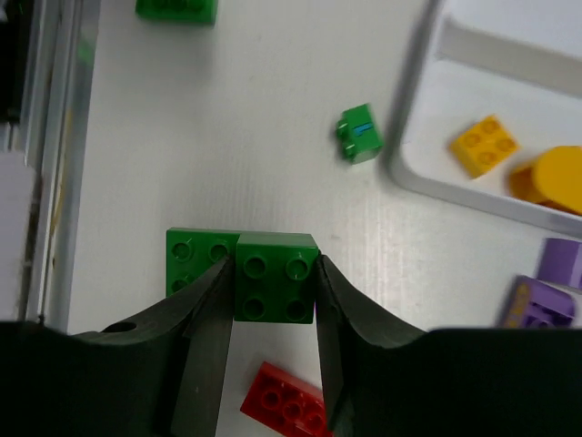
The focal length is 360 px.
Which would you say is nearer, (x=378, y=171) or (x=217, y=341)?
(x=217, y=341)

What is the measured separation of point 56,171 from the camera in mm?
296

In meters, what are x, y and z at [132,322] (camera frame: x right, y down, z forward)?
(-0.036, 0.022, 0.079)

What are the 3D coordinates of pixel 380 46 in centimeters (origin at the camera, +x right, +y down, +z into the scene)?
(7.1, -14.0, 28.0)

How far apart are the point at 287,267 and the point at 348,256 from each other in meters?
0.14

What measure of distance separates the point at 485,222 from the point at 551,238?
0.05 meters

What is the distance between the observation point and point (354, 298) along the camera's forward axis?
0.320 feet

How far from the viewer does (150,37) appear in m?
0.29

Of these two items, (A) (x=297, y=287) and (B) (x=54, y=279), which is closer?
(A) (x=297, y=287)

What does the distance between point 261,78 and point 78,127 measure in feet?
0.52

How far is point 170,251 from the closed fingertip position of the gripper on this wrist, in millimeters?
45

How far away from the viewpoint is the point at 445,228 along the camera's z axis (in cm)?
26.3

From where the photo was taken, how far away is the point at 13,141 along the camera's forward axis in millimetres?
292

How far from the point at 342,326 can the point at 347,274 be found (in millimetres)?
189

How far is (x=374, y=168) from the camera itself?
0.27m

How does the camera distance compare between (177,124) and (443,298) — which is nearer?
(443,298)

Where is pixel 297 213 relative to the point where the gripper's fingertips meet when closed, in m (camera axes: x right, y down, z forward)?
(0.011, -0.024, 0.122)

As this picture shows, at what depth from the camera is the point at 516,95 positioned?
10.51 inches

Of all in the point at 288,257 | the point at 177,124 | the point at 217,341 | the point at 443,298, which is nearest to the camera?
the point at 217,341

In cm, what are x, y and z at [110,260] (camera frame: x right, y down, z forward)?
(-14.1, 2.9, 27.6)

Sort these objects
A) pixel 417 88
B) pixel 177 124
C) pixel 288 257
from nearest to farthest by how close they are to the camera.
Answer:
pixel 288 257 < pixel 417 88 < pixel 177 124

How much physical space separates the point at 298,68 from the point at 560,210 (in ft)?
0.70

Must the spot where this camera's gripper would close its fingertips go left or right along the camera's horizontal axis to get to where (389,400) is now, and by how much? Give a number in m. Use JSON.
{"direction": "right", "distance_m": 0.020}

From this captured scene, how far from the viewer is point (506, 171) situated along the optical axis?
26.2 cm

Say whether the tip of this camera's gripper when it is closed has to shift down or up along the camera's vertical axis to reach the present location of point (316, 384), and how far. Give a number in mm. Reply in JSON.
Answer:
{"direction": "down", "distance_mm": 100}

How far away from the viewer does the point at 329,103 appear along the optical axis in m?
0.28

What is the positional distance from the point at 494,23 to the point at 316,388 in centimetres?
30.7
